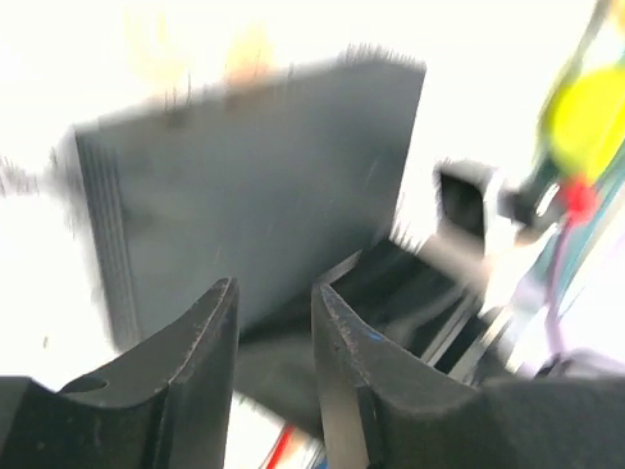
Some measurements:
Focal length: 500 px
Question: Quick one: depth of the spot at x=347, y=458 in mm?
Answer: 73

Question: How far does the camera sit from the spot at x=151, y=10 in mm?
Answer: 148

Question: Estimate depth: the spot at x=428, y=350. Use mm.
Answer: 224

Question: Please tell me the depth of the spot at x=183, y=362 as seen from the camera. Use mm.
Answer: 84

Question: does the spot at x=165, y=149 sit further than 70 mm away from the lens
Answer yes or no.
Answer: yes

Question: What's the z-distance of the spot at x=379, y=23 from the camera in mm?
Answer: 236

